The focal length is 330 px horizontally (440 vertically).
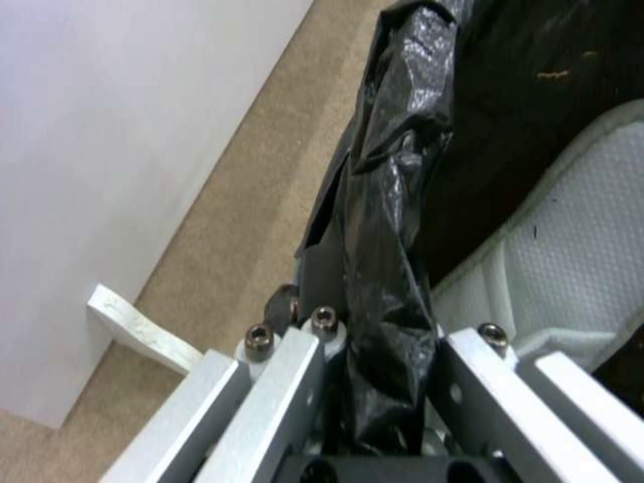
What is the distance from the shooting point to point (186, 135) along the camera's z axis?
502mm

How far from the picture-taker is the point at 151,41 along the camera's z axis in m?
0.387

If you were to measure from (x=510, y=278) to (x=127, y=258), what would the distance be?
1.477 feet

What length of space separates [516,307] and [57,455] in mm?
536

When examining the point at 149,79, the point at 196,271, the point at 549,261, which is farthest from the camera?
the point at 196,271

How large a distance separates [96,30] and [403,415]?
38.2 cm

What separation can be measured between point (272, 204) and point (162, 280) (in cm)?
20.9

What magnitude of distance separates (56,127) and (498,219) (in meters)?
0.381

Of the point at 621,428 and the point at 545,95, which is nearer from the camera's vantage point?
the point at 621,428

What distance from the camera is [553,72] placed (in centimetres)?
16.4

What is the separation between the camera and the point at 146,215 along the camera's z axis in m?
0.462

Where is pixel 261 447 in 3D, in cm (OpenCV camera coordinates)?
(-1.1, 2.9, 6.2)

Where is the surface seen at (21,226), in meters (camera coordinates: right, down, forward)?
(-0.270, -0.010, 0.298)

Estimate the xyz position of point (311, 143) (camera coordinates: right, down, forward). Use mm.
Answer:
(-18, -152, 688)

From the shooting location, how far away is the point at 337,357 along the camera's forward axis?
0.092m

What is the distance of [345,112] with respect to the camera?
2.411 feet

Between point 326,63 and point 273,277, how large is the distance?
453 millimetres

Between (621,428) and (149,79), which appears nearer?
(621,428)

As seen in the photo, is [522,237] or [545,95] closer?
[545,95]

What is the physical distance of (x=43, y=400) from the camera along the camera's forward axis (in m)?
0.375

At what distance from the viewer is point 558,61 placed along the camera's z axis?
0.528ft

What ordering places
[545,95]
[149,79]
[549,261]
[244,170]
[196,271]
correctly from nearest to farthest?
[545,95], [549,261], [149,79], [196,271], [244,170]

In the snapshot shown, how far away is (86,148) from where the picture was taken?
13.40 inches
